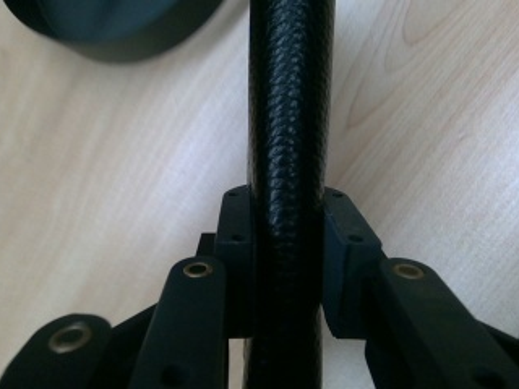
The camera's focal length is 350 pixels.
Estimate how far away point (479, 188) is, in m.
0.158
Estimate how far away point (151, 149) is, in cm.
20.5
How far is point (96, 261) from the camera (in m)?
0.216
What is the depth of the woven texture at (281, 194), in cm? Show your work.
Real span ~ 1.8 cm
Edges: (252, 194), (321, 194)
Apparent span = 321 - 252 = 69 px
Depth = focal length * real span / apparent span = 350 * 1.8 / 69 = 9.1 cm
